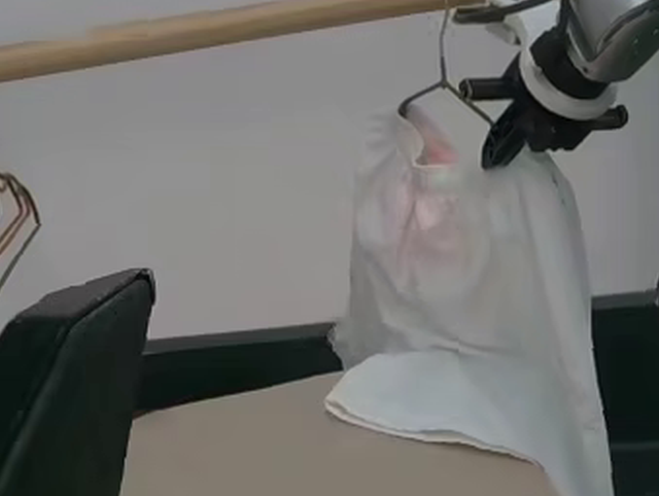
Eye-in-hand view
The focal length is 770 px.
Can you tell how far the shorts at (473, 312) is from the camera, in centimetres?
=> 68.1 centimetres
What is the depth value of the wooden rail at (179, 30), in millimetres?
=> 654 millimetres
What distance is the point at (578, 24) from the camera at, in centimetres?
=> 47.0 centimetres
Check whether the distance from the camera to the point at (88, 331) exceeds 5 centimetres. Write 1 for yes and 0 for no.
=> 1
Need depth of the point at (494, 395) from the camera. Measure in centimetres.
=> 62.6 centimetres
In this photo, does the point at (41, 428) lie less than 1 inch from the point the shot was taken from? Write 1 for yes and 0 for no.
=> 0
